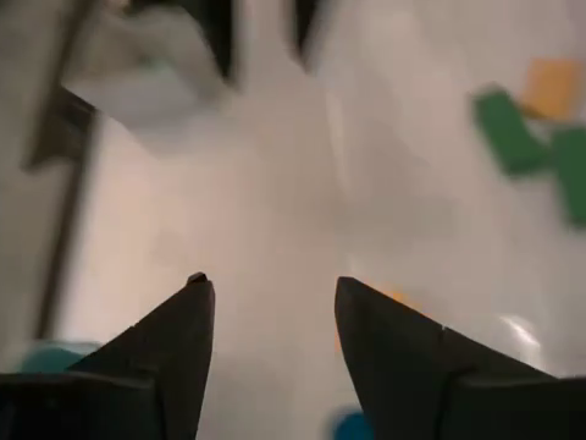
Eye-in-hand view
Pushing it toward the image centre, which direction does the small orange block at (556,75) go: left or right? left
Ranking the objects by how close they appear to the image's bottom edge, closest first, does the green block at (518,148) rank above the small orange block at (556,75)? yes
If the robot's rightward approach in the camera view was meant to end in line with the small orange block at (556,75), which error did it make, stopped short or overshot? stopped short
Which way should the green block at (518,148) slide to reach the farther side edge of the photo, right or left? left
